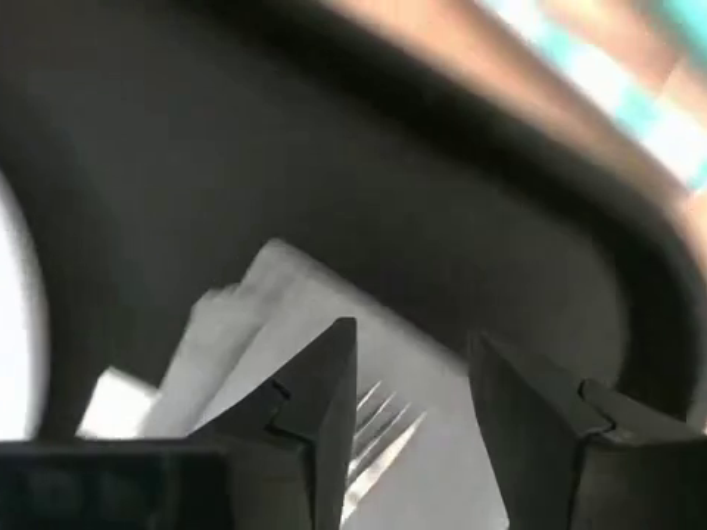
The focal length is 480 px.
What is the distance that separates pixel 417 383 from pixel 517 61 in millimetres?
125

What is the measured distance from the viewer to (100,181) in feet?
0.614

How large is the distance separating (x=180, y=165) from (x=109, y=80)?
0.136ft

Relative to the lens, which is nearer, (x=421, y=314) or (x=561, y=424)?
(x=561, y=424)

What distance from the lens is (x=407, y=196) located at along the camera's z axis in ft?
0.597

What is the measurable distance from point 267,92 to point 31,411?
147 mm

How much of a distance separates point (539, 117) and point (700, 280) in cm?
8.1

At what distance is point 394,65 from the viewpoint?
161mm

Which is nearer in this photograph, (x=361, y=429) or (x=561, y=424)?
(x=561, y=424)

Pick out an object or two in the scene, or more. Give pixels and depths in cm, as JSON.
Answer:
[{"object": "metal fork", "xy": [383, 420], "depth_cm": 17.4}]

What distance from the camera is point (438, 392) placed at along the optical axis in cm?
17.2

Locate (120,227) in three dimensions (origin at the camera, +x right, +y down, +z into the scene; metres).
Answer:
(-0.089, -0.014, 0.188)

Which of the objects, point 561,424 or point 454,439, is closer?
point 561,424

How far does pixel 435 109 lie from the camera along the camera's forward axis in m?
0.168

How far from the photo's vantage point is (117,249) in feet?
0.619

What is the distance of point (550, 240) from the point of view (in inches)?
7.10

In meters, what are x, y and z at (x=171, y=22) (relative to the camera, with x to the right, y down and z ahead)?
(-0.068, -0.091, 0.181)

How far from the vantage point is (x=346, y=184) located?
183 mm
